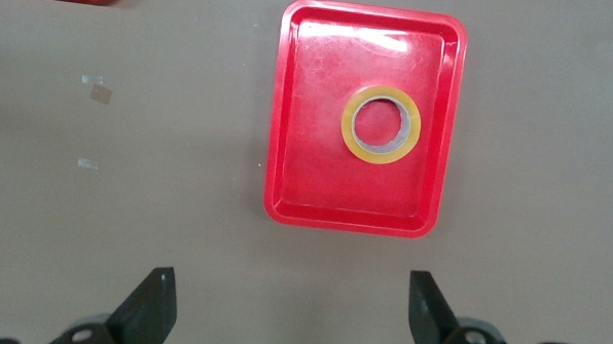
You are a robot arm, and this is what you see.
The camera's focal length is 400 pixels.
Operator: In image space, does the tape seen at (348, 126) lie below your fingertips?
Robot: No.
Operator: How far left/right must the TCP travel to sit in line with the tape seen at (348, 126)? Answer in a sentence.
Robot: Laterally, the tape lies away from the gripper tips by 5.1 cm right.
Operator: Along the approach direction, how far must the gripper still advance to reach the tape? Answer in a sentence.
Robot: The axial distance from the jaws to the tape is 40.7 cm.
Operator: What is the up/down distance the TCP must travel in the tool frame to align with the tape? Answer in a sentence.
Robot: In the wrist view, the vertical jog that puts the tool tip in line with the tape is 2.5 cm up.
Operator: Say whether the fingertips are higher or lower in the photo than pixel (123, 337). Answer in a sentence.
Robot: The fingertips are higher in the photo.
